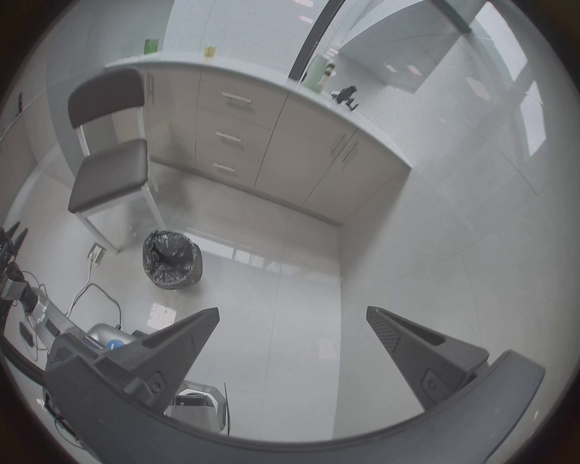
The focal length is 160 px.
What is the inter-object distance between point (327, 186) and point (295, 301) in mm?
763

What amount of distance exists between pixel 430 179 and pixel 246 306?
1.199 metres

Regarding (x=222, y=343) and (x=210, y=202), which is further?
(x=210, y=202)

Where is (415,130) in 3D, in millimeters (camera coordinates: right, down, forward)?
(829, -673, 746)

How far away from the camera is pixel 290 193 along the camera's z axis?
109.3 centimetres

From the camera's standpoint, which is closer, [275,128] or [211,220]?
[275,128]

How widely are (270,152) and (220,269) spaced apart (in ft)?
2.398

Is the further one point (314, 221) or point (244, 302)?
point (314, 221)

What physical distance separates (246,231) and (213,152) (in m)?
0.561

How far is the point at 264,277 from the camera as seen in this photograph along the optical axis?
3.018 feet

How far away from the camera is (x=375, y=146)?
719 mm

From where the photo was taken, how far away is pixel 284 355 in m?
0.726

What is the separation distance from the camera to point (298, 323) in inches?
33.57

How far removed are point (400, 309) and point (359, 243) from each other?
0.543 metres

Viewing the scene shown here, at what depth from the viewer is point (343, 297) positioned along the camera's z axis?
40.60 inches

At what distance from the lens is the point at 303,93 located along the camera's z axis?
574 mm

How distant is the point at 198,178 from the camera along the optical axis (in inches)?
42.45

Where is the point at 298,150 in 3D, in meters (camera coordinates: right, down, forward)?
(0.049, -0.455, 0.815)

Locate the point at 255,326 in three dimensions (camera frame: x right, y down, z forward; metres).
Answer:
(-0.184, 0.506, 0.757)

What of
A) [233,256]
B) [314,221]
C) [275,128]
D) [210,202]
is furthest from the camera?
[314,221]

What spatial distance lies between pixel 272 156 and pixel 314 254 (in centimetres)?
73.5

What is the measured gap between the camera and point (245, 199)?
1.156 metres

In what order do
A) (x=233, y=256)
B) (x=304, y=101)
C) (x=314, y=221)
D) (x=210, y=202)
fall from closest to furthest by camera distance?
(x=304, y=101) → (x=233, y=256) → (x=210, y=202) → (x=314, y=221)
